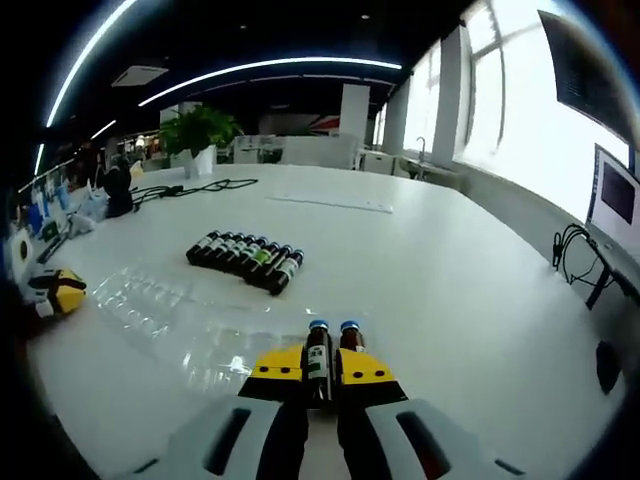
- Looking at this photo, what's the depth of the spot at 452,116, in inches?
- I'd say 69.3 inches.
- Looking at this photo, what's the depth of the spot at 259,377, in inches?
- I'd say 2.9 inches.
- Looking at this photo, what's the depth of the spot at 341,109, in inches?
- I'd say 186.8 inches.
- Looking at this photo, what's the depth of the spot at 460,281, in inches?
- I'd say 9.8 inches.
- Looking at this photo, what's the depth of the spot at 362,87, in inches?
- I'd say 174.0 inches.
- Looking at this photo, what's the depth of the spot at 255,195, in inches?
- I'd say 20.4 inches.
